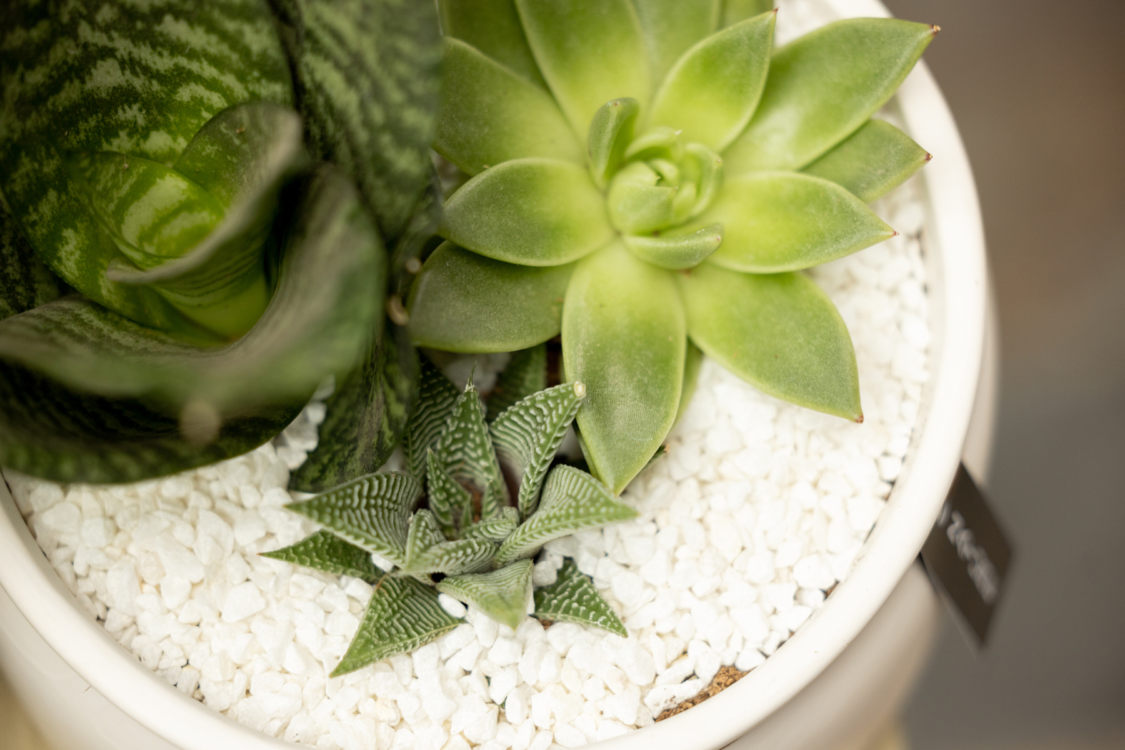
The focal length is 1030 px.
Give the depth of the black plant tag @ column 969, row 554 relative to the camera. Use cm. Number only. 20.2
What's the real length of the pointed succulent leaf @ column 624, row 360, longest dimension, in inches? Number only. 1.7
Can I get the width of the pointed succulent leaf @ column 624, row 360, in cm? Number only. 2.2
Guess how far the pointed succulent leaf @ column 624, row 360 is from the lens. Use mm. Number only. 185
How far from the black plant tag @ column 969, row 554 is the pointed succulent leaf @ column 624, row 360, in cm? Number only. 8.1
